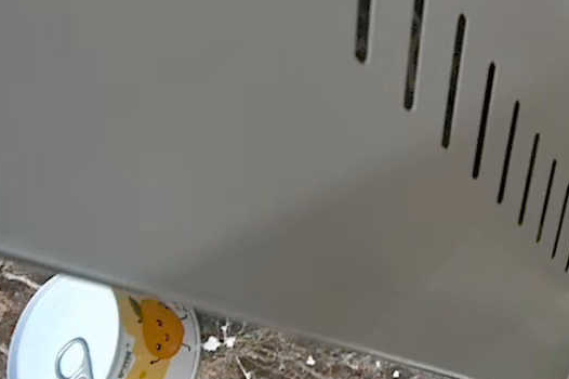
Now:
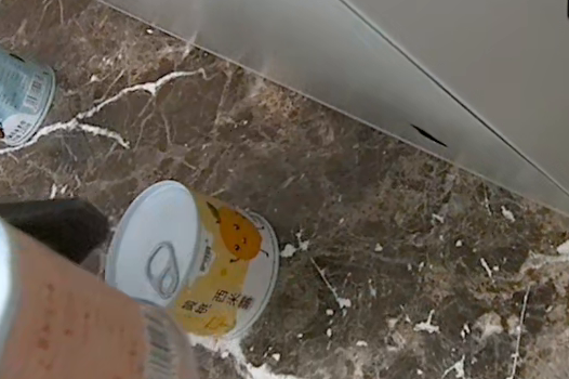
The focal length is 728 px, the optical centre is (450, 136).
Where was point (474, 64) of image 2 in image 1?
[464, 338]
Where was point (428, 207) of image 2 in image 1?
hidden
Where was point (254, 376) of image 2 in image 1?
out of view
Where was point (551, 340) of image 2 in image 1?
out of view
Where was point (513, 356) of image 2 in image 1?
out of view
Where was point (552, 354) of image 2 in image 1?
out of view
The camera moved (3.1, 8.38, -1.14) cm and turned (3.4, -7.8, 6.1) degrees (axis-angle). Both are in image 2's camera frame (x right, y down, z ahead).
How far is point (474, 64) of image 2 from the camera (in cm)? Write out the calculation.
Same point in image 1: (464, 338)
Lens distortion: small, but non-square pixels can throw off triangulation
Depth by eye ~ 21.3 cm
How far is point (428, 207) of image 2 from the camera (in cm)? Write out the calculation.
Same point in image 1: hidden, so can't triangulate
Depth by eye ~ 39.4 cm
